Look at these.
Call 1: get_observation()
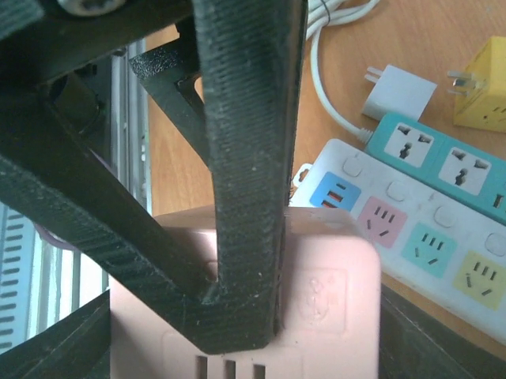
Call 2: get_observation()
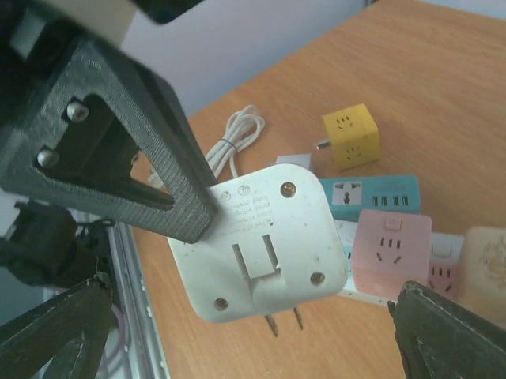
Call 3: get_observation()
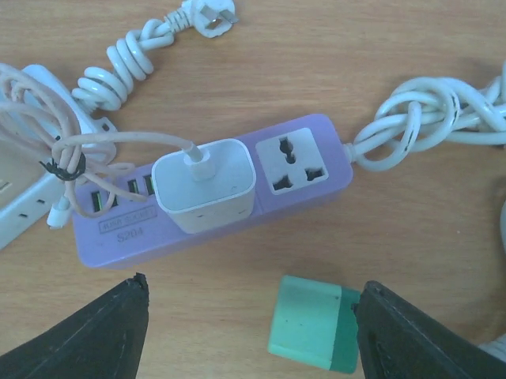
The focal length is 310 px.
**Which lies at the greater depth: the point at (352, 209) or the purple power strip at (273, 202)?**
The point at (352, 209)

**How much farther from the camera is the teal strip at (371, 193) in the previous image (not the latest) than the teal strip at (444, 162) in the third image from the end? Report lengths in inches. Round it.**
4 inches

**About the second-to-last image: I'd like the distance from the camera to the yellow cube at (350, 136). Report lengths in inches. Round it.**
About 15 inches

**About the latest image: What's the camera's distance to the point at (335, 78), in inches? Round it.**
About 9 inches

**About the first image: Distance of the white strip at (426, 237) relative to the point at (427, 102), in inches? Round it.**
About 5 inches

